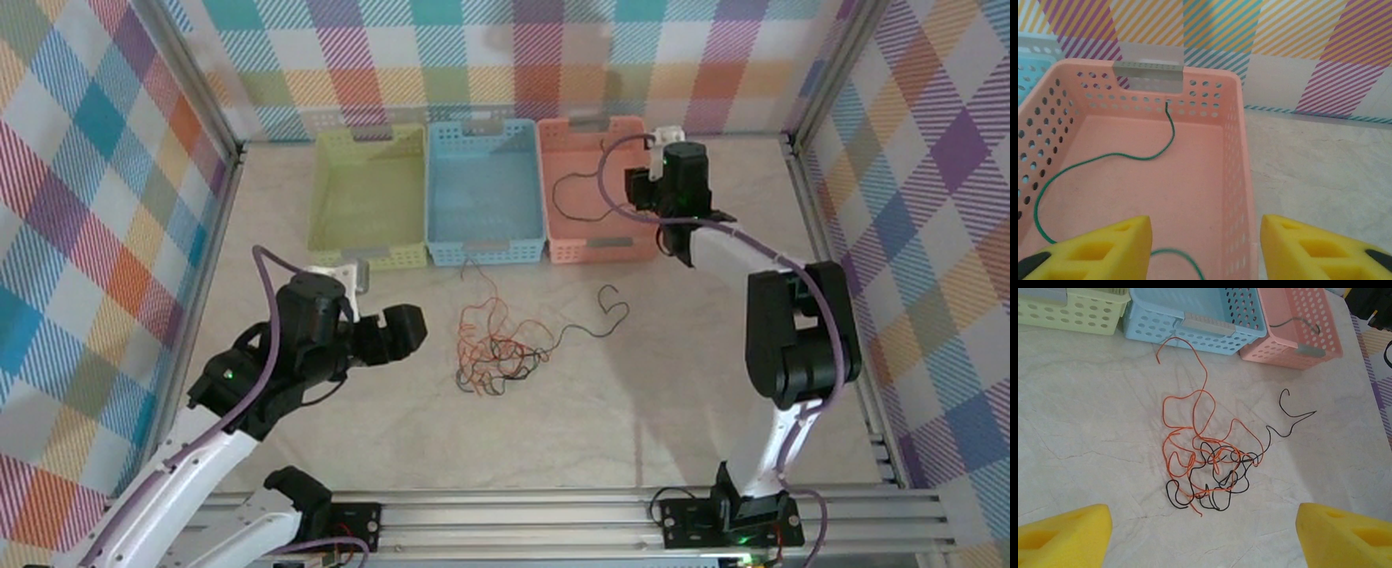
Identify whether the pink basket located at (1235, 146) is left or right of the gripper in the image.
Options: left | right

right

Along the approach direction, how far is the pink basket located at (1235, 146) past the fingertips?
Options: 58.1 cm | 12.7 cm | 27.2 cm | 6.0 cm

12.7 cm

